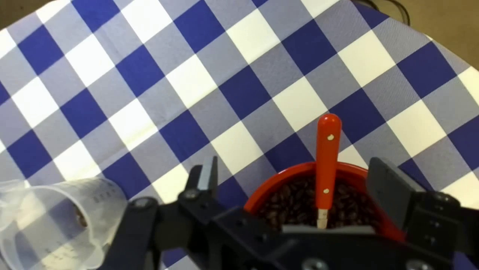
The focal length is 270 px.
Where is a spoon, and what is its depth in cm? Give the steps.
Pixel: (328, 161)
Edge pixels: (316, 170), (335, 171)
Apparent size = sqrt((335 - 316)**2 + (171 - 170)**2) = 19 px
Physical size ~ 1.5 cm
Depth = focal length * physical size / apparent size = 270 * 1.5 / 19 = 21.3 cm
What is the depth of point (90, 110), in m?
0.312
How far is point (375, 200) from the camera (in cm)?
15.3
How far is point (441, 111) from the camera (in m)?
0.279
